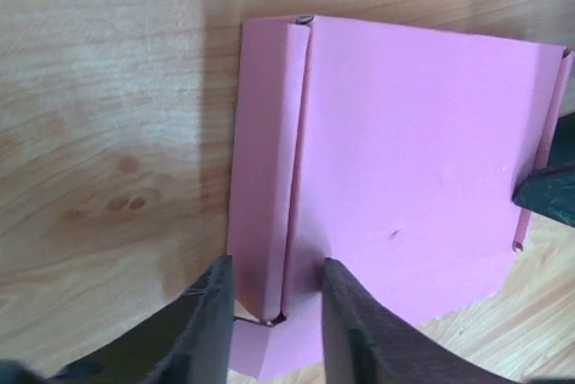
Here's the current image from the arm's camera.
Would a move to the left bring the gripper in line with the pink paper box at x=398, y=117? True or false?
false
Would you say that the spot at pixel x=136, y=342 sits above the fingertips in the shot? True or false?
false
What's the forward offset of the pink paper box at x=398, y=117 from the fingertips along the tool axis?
1.3 in
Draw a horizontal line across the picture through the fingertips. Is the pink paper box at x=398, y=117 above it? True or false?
true
